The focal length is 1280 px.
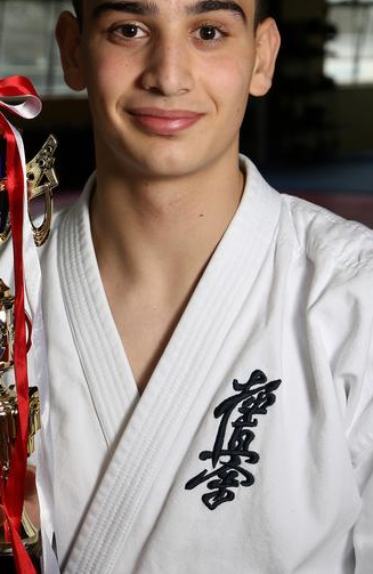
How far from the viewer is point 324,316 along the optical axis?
1.29 metres

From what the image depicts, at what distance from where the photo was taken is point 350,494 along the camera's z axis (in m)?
1.27

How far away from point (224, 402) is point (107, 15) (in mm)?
410

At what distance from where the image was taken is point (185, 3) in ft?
4.23

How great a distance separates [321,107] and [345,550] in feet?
49.7

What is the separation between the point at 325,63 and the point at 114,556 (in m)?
16.2

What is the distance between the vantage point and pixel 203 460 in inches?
50.9

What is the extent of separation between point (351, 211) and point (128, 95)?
9594 mm

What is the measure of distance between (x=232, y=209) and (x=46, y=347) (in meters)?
0.26

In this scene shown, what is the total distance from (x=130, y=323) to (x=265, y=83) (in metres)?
0.32

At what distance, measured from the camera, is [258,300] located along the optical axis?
1.37 metres

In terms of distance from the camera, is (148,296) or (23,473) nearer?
(23,473)

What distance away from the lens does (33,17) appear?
44.2 ft

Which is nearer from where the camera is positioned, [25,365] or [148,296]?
[25,365]

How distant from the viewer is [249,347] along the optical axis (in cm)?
134

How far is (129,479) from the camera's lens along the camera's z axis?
1312 mm

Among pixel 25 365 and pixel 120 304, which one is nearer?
pixel 25 365

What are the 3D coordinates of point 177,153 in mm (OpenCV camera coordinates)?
(-9, -137, 1318)

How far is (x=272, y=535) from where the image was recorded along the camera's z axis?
49.4 inches

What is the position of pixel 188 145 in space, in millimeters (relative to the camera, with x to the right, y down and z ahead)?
(2, -145, 1319)

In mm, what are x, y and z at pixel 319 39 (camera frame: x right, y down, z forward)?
(1672, -3100, 16180)
